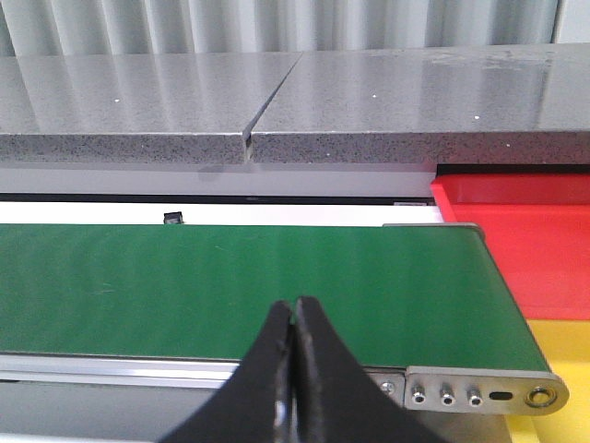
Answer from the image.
Question: After turning this image 90 degrees to the left, is the green conveyor belt seen at (410,294) in the bottom or top half?
[A] bottom
[B] top
Answer: B

Question: If the green conveyor belt seen at (410,294) were pushed sideways toward the image's nearest edge, would it go left or right?
[A] left
[B] right
Answer: B

Question: Splitting the image down the middle, would the left piece hold more or less of the yellow tray seen at (564,341) than the right piece?
[A] more
[B] less
Answer: B

